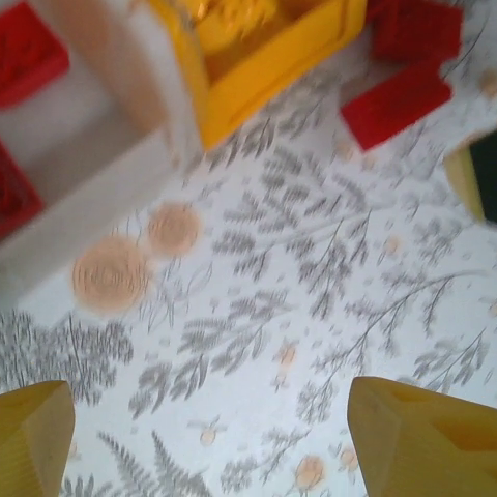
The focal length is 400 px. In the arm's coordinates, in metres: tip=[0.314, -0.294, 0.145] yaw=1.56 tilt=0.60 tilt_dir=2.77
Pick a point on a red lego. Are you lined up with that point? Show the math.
Red lego: pixel (7, 59)
Going straight down, the gripper lands at: (153, 338)
Error right in the picture ≈ -0.071 m
Error up in the picture ≈ 0.135 m
Picture right, in the arm's axes = (cos(yaw), sin(yaw)) = (cos(1.56), sin(1.56)) = (0.011, 1.000)
Picture up, in the arm's axes = (-sin(yaw), cos(yaw)) = (-1.000, 0.011)
Move = error right · picture right + error up · picture up = -0.071 · (0.011, 1.000) + 0.135 · (-1.000, 0.011) = (-0.136, -0.070) m
New position = tip + move = (0.314, -0.294) + (-0.136, -0.070) = (0.178, -0.364) m
Distance to move = √((-0.136)² + (-0.070)²) = 0.153 m
Lined up (within 0.02 m)? 0.153 ≥ 0.02, so no
